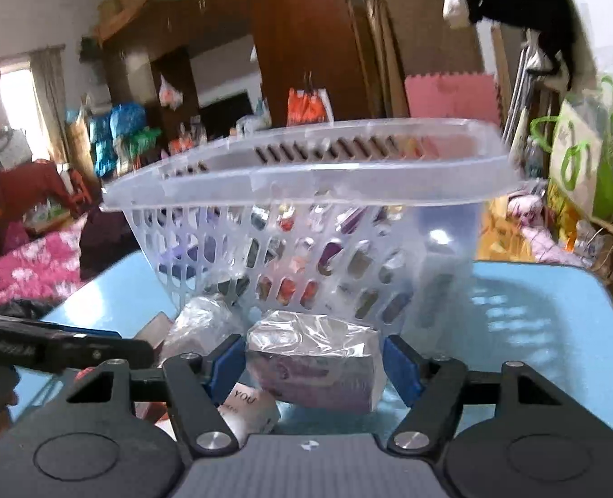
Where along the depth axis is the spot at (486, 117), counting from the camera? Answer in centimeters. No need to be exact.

218

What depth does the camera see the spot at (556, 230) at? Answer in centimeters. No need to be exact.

83

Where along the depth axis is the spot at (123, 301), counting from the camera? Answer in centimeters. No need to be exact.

33

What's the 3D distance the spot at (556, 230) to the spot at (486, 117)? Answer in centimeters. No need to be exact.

176

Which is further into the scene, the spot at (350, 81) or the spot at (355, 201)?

spot at (350, 81)

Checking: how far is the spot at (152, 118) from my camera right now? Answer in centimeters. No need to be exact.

292

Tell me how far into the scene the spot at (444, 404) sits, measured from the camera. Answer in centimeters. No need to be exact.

7

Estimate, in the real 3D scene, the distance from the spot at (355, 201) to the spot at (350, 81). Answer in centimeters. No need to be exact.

230

